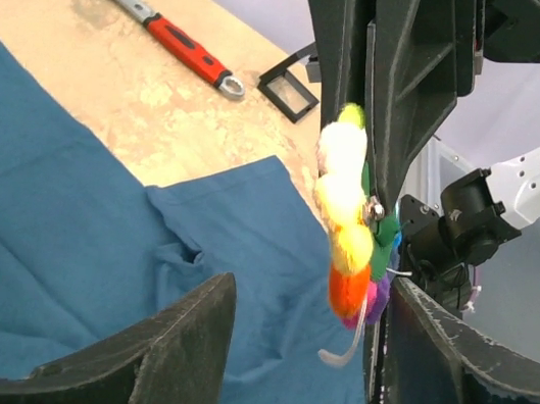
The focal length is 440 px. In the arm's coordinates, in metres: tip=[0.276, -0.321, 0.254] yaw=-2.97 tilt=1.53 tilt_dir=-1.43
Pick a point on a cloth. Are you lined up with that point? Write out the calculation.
Cloth: at (47, 251)
Spot straight below the gripper: (312, 284)
Offset right in the picture ≈ -0.096 m
Offset up in the picture ≈ 0.110 m
Picture right, in the arm's axes = (cos(yaw), sin(yaw)) = (cos(-2.97), sin(-2.97)) = (-0.985, -0.171)
Picture up, in the arm's axes = (-sin(yaw), cos(yaw)) = (0.171, -0.985)
Move = offset right × picture right + offset up × picture up = -0.096 × (-0.985, -0.171) + 0.110 × (0.171, -0.985) = (0.113, -0.092) m
New position = tip + move = (0.276, -0.321) + (0.113, -0.092) = (0.389, -0.413) m
Distance to move = √(0.113² + (-0.092)²) = 0.146 m
Lined up (within 0.02 m)? 0.146 ≥ 0.02, so no
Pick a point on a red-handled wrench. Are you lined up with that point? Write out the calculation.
Red-handled wrench: at (218, 77)
Spot straight below the gripper: (312, 284)
Offset right in the picture ≈ -0.013 m
Offset up in the picture ≈ 0.381 m
Picture right, in the arm's axes = (cos(yaw), sin(yaw)) = (cos(-2.97), sin(-2.97)) = (-0.985, -0.171)
Picture up, in the arm's axes = (-sin(yaw), cos(yaw)) = (0.171, -0.985)
Move = offset right × picture right + offset up × picture up = -0.013 × (-0.985, -0.171) + 0.381 × (0.171, -0.985) = (0.078, -0.373) m
New position = tip + move = (0.276, -0.321) + (0.078, -0.373) = (0.354, -0.694) m
Distance to move = √(0.078² + (-0.373)²) = 0.381 m
Lined up (within 0.02 m)? 0.381 ≥ 0.02, so no
